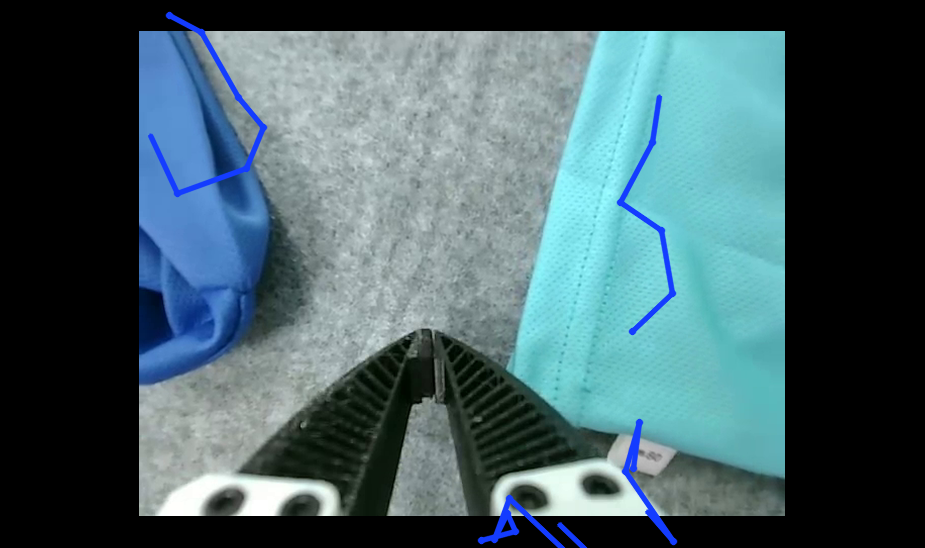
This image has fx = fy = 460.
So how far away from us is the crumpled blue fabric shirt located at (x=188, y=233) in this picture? 115 mm.
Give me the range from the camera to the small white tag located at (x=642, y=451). 126 mm.
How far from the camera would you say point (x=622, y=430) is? 122 mm.
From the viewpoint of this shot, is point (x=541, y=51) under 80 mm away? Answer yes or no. No.
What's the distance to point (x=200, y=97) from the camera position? 134 mm.
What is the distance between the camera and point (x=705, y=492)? 129 mm.
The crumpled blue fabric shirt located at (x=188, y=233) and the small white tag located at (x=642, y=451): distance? 132 mm.
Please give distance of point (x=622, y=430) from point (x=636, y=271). 42 mm.
